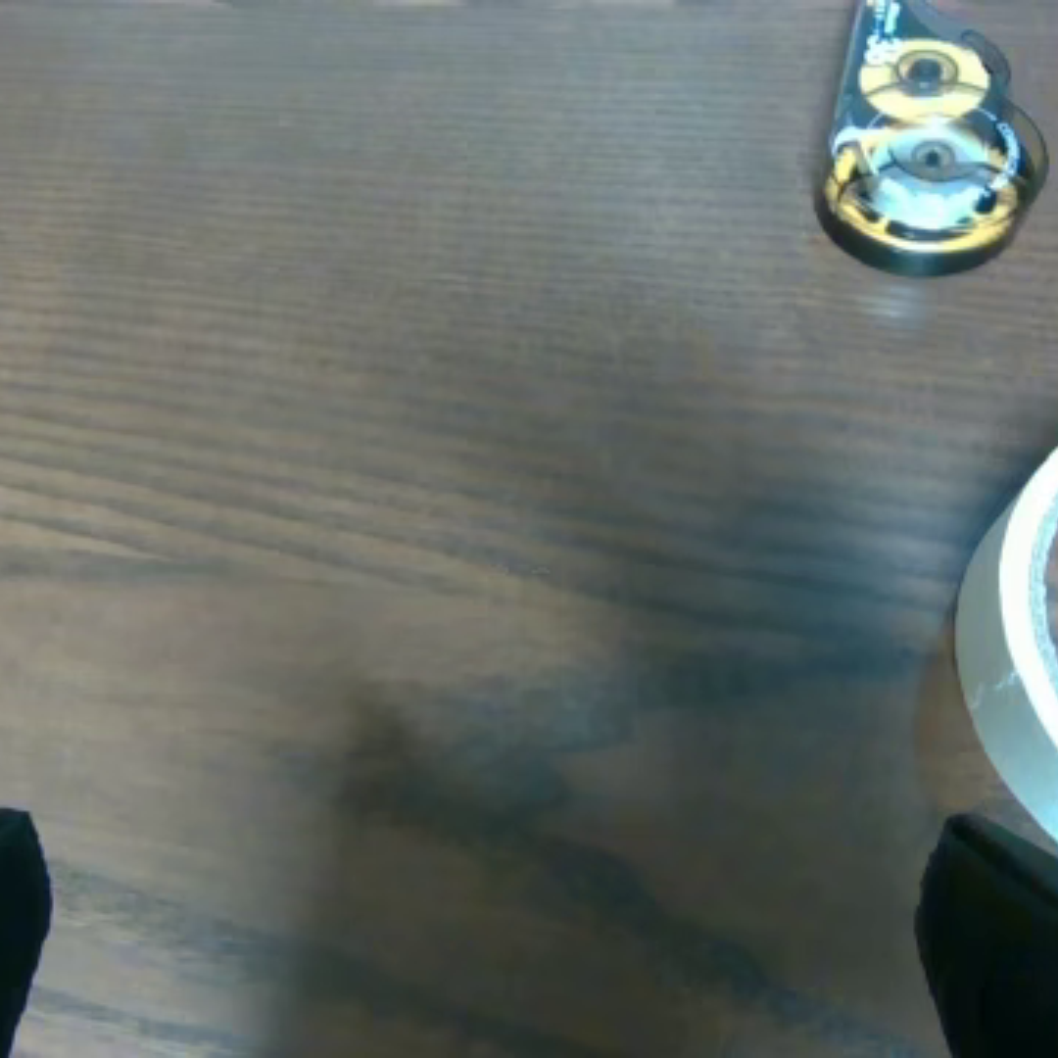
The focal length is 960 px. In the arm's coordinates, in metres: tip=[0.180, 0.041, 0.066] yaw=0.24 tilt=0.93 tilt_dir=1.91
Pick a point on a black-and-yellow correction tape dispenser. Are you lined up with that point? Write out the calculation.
Black-and-yellow correction tape dispenser: pixel (941, 157)
Going straight down, the gripper lands at: (527, 926)
Gap right in the image ≈ 0.096 m
Gap up in the image ≈ 0.158 m
Image right, in the arm's axes = (cos(yaw), sin(yaw)) = (cos(0.24), sin(0.24)) = (0.971, 0.238)
Image up, in the arm's axes = (-sin(yaw), cos(yaw)) = (-0.238, 0.971)
Move = gap right × image right + gap up × image up = 0.096 × (0.971, 0.238) + 0.158 × (-0.238, 0.971) = (0.056, 0.176) m
Goal = tip + move = (0.180, 0.041) + (0.056, 0.176) = (0.236, 0.217) m
Distance to move = √(0.056² + 0.176²) = 0.185 m
Lined up (within 0.02 m)? 0.185 ≥ 0.02, so no
